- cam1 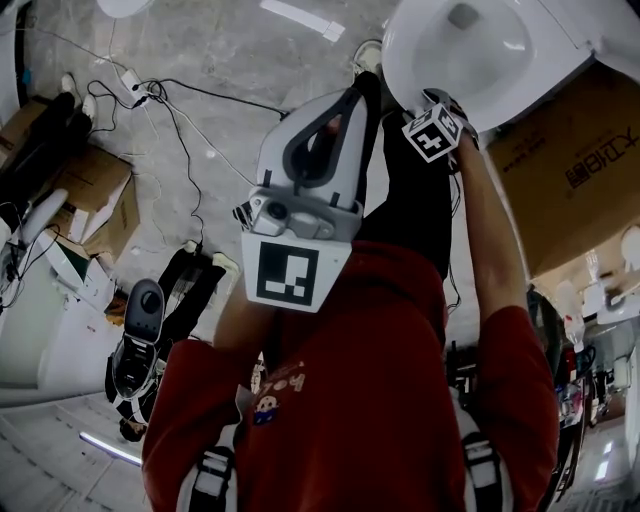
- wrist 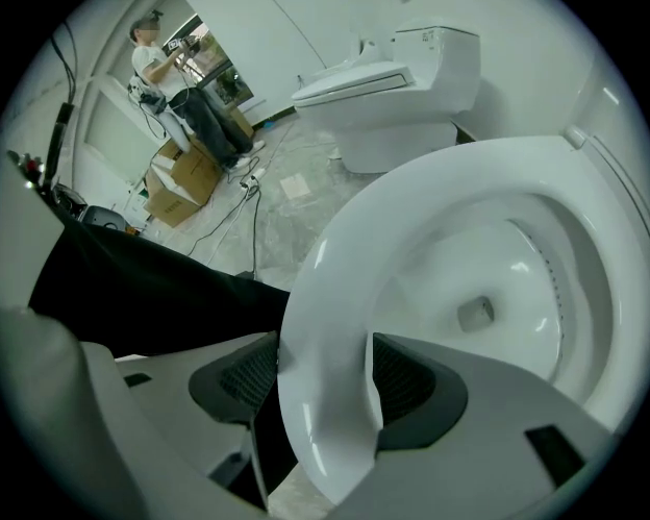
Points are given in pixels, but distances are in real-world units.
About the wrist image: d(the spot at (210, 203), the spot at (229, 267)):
0.79 metres
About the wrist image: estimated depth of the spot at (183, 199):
1.02 metres
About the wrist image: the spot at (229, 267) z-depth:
0.74 metres
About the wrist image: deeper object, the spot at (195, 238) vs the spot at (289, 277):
The spot at (195, 238)
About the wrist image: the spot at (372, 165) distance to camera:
0.64 metres
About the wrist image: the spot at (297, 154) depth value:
0.96 metres
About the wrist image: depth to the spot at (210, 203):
1.11 metres
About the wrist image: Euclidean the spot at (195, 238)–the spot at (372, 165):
1.29 metres
